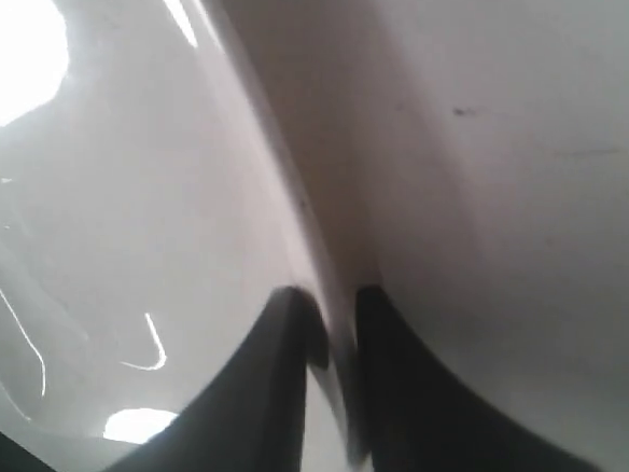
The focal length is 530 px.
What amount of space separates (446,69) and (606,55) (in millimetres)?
26

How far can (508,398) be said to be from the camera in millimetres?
121

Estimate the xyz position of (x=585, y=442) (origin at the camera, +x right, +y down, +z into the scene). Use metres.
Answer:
(0.058, 0.044, 0.116)

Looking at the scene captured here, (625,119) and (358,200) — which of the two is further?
(358,200)

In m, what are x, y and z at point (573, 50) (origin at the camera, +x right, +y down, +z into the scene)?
(0.043, -0.031, 0.087)

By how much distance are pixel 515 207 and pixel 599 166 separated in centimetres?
1.6

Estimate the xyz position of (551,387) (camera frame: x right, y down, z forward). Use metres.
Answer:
(0.050, 0.032, 0.114)

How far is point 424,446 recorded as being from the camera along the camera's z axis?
0.230 ft

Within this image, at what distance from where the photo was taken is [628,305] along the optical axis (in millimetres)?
99

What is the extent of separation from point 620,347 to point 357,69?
7.4 cm

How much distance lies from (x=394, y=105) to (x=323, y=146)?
20 millimetres

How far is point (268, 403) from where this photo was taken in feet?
0.268

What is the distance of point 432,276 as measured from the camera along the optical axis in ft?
0.388

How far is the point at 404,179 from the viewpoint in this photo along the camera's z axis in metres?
0.112

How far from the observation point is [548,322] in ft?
0.356

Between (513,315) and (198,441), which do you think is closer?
(198,441)

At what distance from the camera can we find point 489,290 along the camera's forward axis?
0.112 m

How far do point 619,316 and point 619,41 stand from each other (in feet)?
0.163

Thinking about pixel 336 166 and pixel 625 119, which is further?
pixel 336 166

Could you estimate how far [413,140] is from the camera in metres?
0.107
